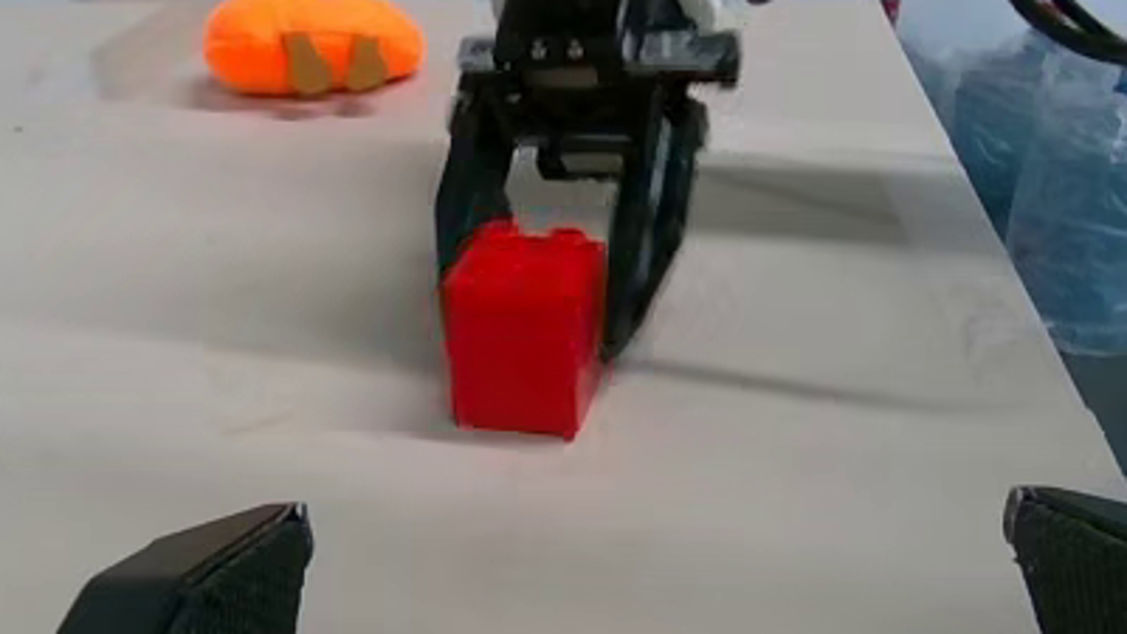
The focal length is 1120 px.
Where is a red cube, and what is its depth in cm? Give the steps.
Location: (522, 325)
Edge pixels: (509, 429), (529, 233)
Size in pixels = sqrt((529 - 509)^2 + (429 - 233)^2) = 197 px
Actual size: about 4.6 cm
Depth = focal length * actual size / size in pixels = 1120 * 4.6 / 197 = 26.2 cm
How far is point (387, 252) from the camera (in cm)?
35.4
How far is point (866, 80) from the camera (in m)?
0.512
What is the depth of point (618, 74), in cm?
28.3
